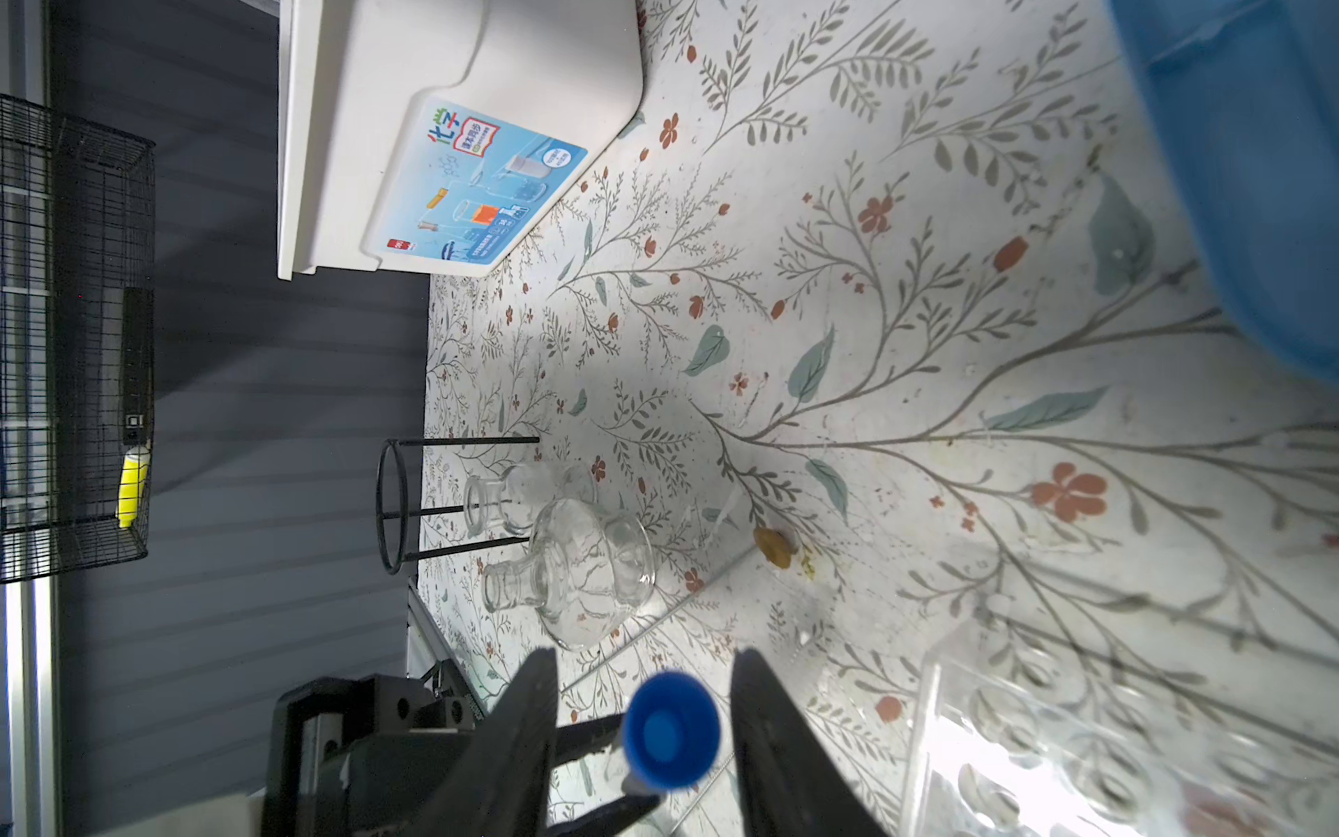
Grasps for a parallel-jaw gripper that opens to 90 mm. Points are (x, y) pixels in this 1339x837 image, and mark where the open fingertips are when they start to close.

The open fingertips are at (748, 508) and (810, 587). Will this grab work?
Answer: No

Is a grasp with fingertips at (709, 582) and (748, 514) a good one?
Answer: No

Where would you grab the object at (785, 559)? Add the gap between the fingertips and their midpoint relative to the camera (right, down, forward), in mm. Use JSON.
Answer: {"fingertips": [[753, 578], [802, 505]], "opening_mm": 43, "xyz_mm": [58, 56, 207]}

